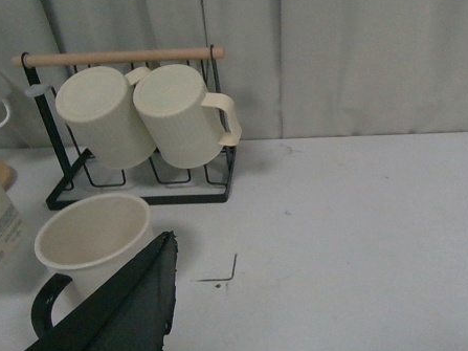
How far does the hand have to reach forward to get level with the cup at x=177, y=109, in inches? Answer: 11.8 in
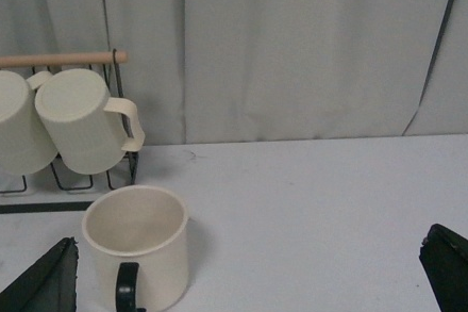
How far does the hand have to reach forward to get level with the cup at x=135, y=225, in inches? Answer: 10.3 in
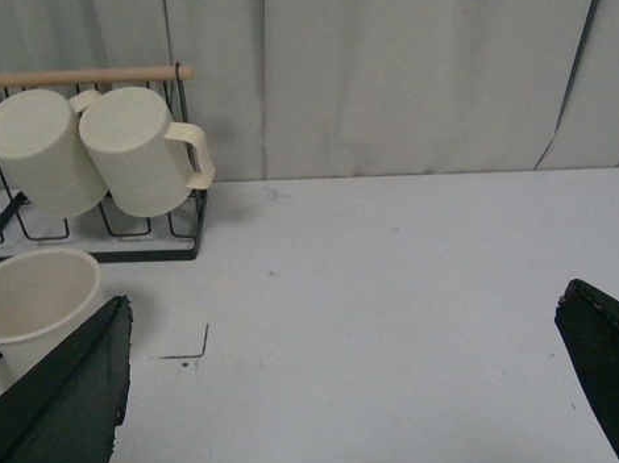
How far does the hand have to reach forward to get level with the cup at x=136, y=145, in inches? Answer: 11.8 in
